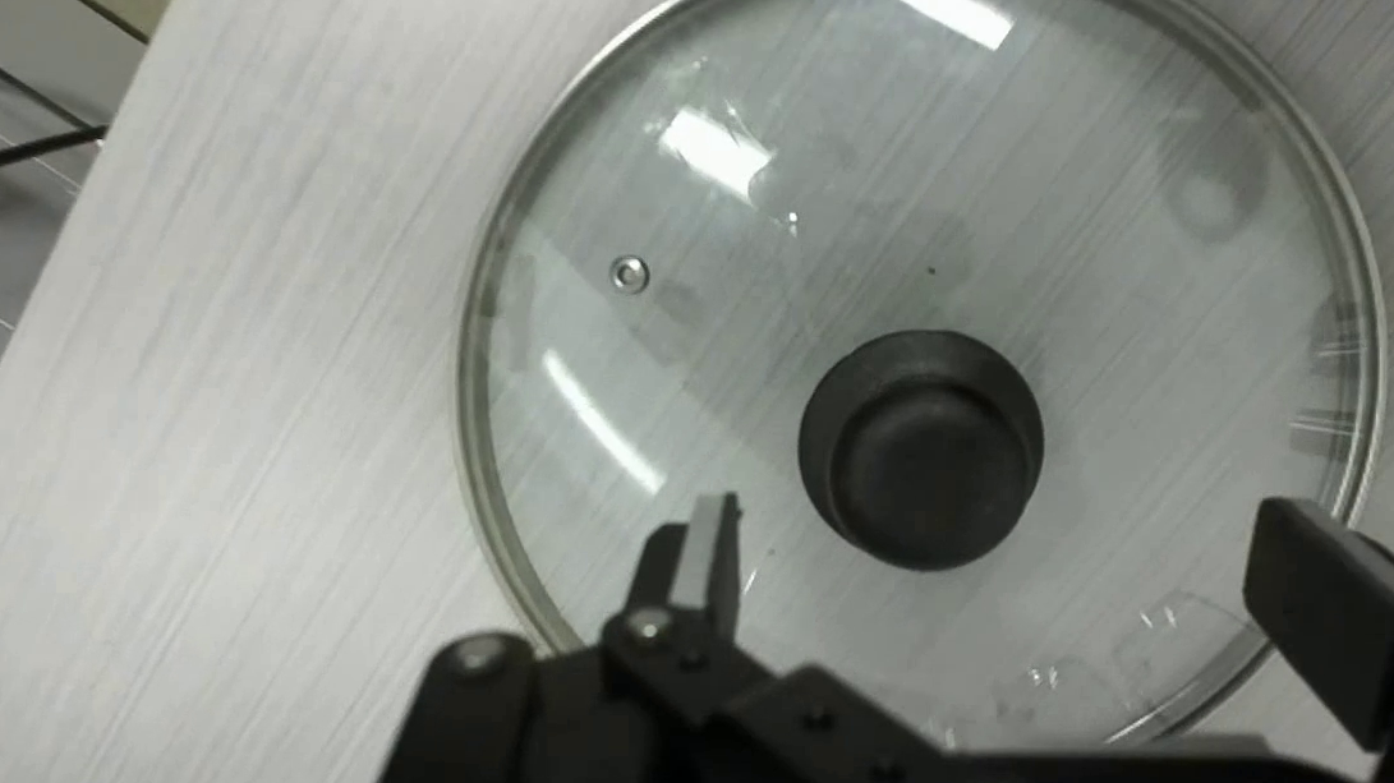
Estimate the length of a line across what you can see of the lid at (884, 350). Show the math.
Physical span ≈ 25.5 cm
Opposite edges: (461, 345), (1382, 358)
Span in the image = √((1382 - 461)² + (358 - 345)²) = 921 px
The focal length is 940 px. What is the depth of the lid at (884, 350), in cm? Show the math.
Distance = focal length × physical span / span in the image = 940 × 25.5 / 921 = 26.0 cm
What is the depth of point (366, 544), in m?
0.286
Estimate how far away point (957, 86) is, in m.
0.246
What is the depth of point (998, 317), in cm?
26.0
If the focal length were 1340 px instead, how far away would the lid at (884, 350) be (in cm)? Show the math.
Distance = focal length × physical span / span in the image = 1340 × 25.5 / 921 = 37.1 cm
